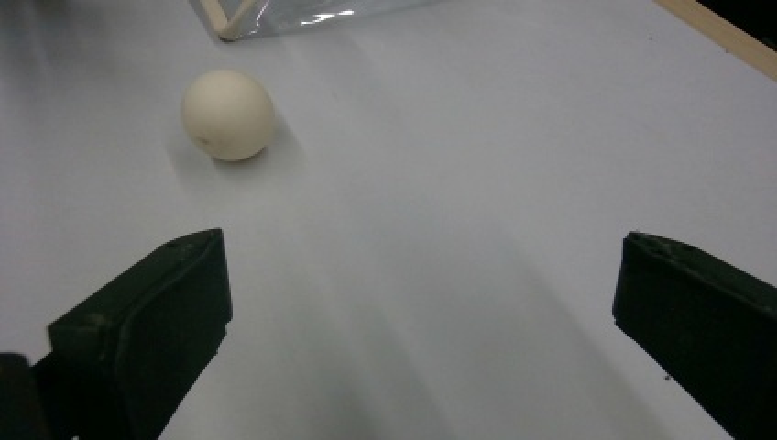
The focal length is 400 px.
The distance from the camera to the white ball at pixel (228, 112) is 6.4 inches.
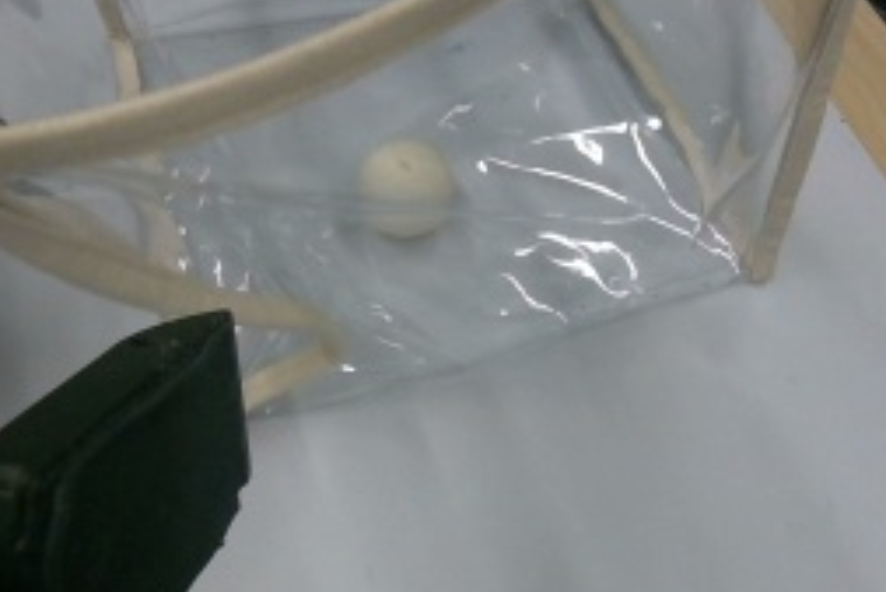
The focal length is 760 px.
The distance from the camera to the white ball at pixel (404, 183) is 12.8 inches.
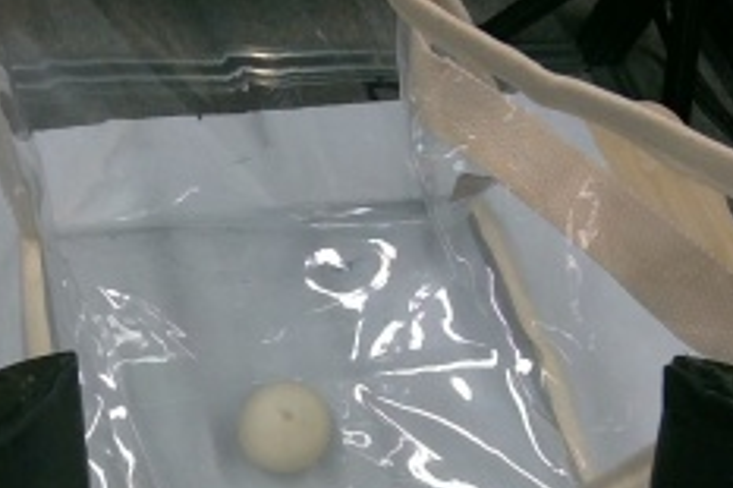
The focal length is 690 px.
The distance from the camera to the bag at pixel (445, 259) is 14.7 inches.
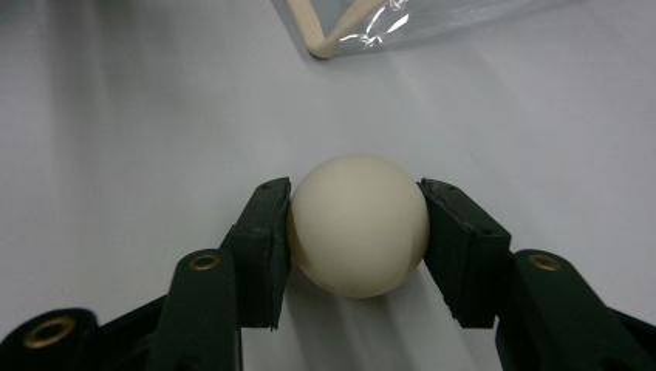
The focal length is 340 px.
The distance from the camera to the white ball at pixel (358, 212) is 2.7 inches.
